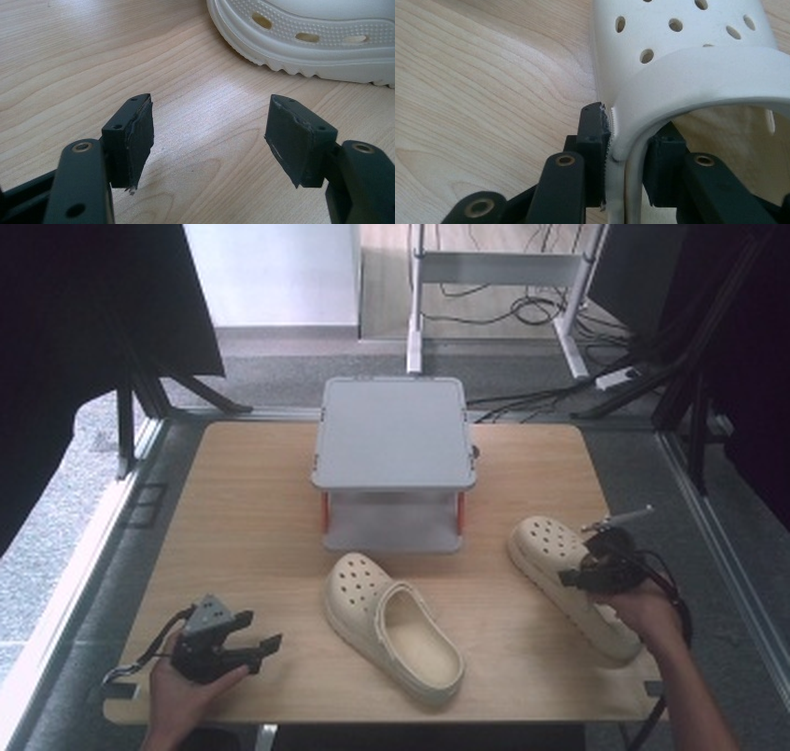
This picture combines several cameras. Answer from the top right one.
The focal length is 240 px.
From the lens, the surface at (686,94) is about 6.7 centimeters away.
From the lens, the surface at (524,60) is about 19.1 centimeters away.
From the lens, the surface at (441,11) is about 21.3 centimeters away.
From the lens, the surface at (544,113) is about 18.0 centimeters away.
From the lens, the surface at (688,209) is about 6.9 centimeters away.
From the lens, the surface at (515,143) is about 17.8 centimeters away.
